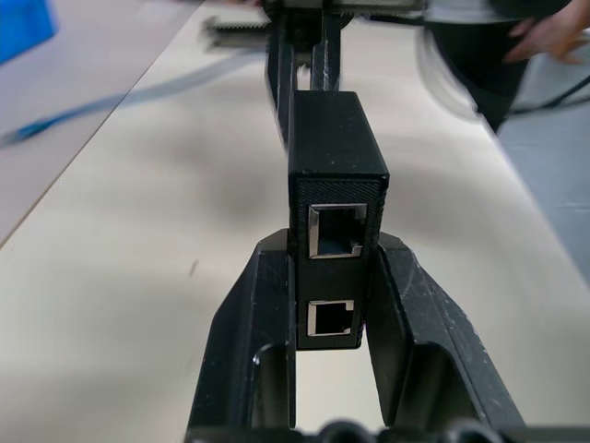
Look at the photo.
Question: Of the spot at 479,140 and the box at 336,166, which lies nearer to the camera?
Answer: The box at 336,166, I think.

Question: How much is the distance from the box at 336,166 to the spot at 361,261? Roughly is fine.
Answer: Roughly 23mm.

Question: The spot at 125,75 and the spot at 223,317: which is further from the camera?
Answer: The spot at 125,75 is more distant.

Question: how much farther is the spot at 554,239 compared to the spot at 195,251
Roughly is fine.
Answer: Just about 40mm.

